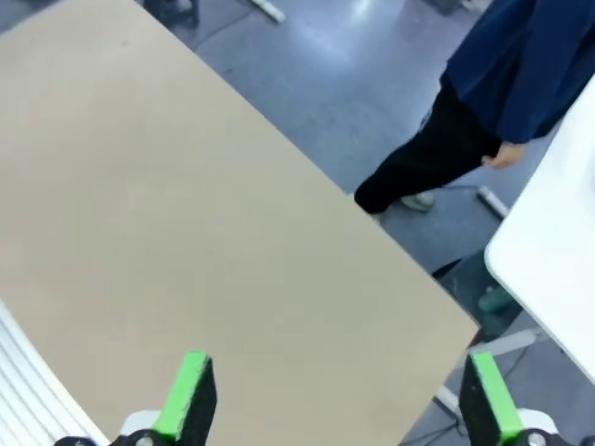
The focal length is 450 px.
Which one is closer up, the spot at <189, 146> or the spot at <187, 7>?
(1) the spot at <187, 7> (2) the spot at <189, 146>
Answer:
2
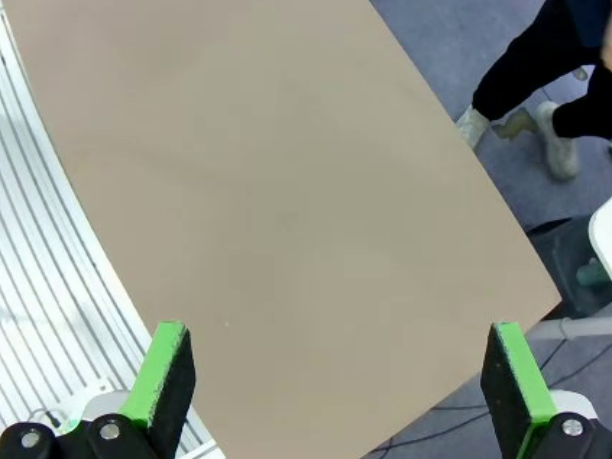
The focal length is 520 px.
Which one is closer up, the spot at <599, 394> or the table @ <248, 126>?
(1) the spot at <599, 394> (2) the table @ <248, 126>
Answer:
2
